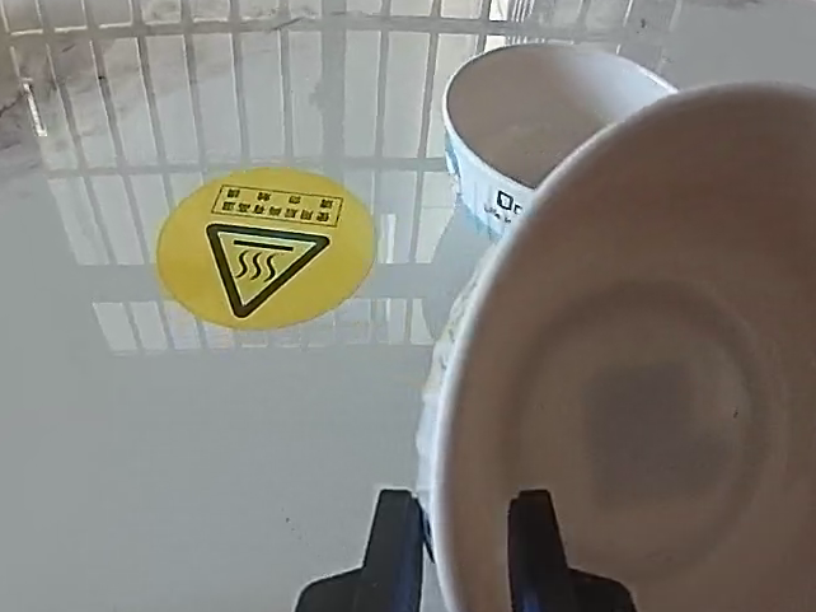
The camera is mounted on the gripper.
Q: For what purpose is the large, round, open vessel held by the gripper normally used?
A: Holding or serving food
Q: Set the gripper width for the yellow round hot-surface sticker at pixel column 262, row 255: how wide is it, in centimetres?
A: About 10 cm
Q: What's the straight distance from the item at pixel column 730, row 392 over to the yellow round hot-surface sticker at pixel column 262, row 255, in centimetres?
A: About 23 cm
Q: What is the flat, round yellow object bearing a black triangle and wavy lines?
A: A hot-surface warning sticker
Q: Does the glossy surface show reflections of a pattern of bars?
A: Yes, reflected bars are visible on the glossy surface.
